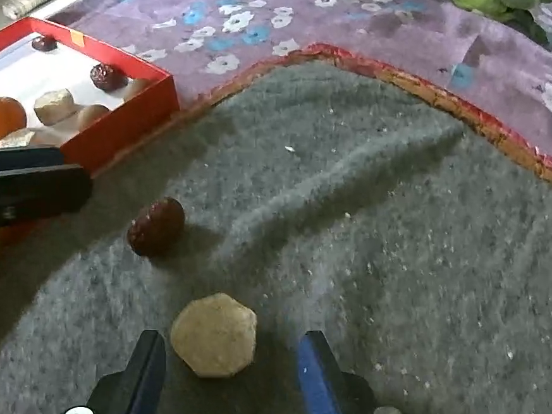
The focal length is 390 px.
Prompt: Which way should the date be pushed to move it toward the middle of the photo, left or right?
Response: right

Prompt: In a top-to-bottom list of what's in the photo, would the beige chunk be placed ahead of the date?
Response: no

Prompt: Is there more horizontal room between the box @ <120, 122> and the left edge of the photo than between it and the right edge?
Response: no

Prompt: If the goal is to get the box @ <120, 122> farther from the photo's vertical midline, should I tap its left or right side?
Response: right

